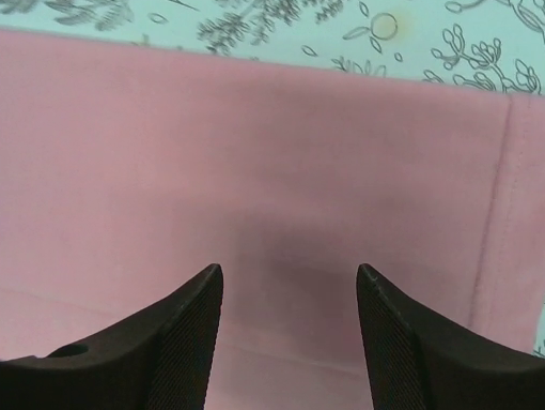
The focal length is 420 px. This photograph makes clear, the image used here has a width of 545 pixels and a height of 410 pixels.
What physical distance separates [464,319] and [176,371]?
0.11 m

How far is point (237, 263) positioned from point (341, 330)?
0.164ft

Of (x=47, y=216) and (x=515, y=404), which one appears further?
(x=47, y=216)

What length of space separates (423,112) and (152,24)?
109mm

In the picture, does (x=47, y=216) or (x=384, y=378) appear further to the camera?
(x=47, y=216)

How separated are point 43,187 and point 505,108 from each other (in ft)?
0.62

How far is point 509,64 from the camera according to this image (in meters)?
0.14

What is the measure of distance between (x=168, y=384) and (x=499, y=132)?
133mm

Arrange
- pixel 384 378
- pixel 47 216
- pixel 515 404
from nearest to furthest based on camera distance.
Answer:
pixel 515 404, pixel 384 378, pixel 47 216

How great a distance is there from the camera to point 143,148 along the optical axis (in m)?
0.17

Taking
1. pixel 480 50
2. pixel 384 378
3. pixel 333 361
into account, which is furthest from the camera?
pixel 333 361

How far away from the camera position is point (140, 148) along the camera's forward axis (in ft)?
0.58

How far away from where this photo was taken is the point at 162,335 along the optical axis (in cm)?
8.5

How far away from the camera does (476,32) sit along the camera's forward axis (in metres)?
0.14

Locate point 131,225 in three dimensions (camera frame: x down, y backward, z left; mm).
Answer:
(9, -181, 60)

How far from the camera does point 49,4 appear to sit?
176 millimetres

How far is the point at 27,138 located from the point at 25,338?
3.72 inches

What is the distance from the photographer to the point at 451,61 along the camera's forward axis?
145mm

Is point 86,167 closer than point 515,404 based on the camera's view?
No

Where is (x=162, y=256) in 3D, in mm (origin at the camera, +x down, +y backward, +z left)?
(22, -180, 46)

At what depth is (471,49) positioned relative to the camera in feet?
0.47

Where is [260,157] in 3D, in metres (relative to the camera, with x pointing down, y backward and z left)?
(-0.018, -0.165, 0.005)

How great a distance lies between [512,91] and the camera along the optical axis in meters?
0.14
